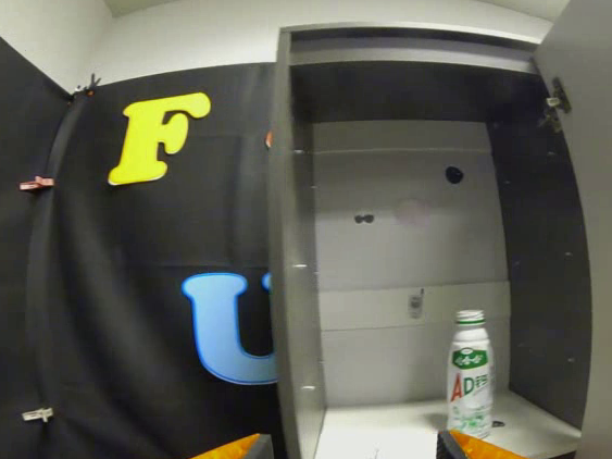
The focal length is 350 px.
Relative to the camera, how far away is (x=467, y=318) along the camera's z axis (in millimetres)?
395

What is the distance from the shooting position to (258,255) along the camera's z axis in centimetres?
81.7

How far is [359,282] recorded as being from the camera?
604 mm

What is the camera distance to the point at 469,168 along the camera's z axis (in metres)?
0.635

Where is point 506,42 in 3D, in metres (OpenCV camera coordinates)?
(0.289, -0.346, 0.401)

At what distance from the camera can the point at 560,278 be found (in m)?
0.388

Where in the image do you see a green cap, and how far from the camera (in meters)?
(471,317), 0.394 meters

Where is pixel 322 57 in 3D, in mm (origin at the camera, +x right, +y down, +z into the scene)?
(13, -269, 423)

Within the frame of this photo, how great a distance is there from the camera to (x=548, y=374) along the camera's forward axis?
15.27 inches

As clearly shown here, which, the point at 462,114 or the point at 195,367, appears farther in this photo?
the point at 195,367

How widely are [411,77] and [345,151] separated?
0.763 feet

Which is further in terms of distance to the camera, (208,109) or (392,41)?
(208,109)

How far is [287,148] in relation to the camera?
379 millimetres

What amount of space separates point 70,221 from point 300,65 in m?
0.799

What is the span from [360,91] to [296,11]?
868 mm

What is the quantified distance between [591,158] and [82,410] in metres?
1.240

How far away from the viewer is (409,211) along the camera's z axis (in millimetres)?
626

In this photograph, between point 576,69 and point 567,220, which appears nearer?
point 576,69

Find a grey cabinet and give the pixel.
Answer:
[297, 312]
